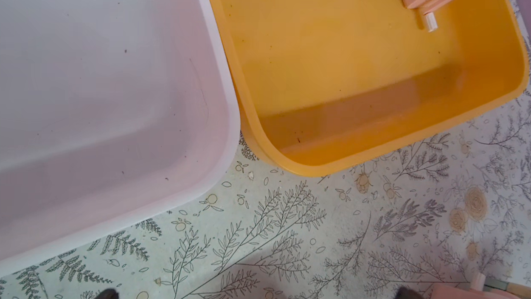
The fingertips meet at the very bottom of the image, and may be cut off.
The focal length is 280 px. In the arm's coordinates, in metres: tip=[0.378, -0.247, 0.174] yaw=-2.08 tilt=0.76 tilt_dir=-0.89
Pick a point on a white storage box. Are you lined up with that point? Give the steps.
White storage box: at (53, 111)
Spot straight below the gripper: (201, 240)
Gap right in the image ~ -0.118 m
Gap up in the image ~ 0.094 m
Image right, in the arm's axes = (cos(yaw), sin(yaw)) = (cos(-2.08), sin(-2.08)) = (-0.487, -0.873)
Image up, in the arm's axes = (-sin(yaw), cos(yaw)) = (0.873, -0.487)
Move = gap right * image right + gap up * image up = -0.118 * (-0.487, -0.873) + 0.094 * (0.873, -0.487) = (0.140, 0.057) m
Target = tip + move = (0.378, -0.247) + (0.140, 0.057) = (0.518, -0.190) m
Distance to move = sqrt(0.140**2 + 0.057**2) = 0.151 m
Lined up (within 0.02 m)? 0.151 >= 0.02, so no
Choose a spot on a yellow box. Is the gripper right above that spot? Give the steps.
Yellow box: at (350, 84)
Spot straight below the gripper: (201, 240)
Gap right in the image ~ 0.152 m
Gap up in the image ~ 0.148 m
Image right, in the arm's axes = (cos(yaw), sin(yaw)) = (cos(-2.08), sin(-2.08)) = (-0.487, -0.873)
Image up, in the arm's axes = (-sin(yaw), cos(yaw)) = (0.873, -0.487)
Move = gap right * image right + gap up * image up = 0.152 * (-0.487, -0.873) + 0.148 * (0.873, -0.487) = (0.055, -0.205) m
Target = tip + move = (0.378, -0.247) + (0.055, -0.205) = (0.433, -0.452) m
Distance to move = sqrt(0.055**2 + (-0.205)**2) = 0.212 m
Lined up (within 0.02 m)? 0.212 >= 0.02, so no
